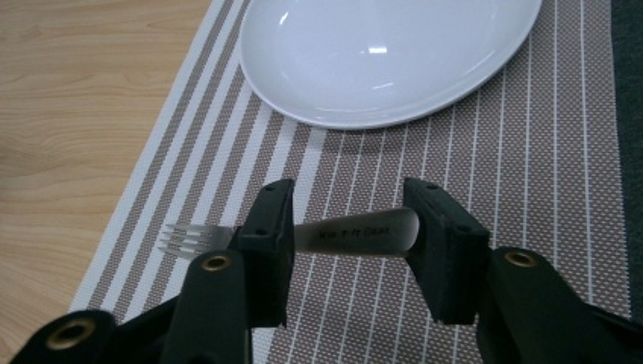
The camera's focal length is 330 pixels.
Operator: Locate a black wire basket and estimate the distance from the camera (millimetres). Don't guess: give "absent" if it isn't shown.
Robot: absent
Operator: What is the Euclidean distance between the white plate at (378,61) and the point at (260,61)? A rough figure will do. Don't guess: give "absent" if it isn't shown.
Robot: 85 mm
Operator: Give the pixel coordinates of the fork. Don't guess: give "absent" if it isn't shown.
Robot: (304,237)
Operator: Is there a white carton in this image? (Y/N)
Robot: N
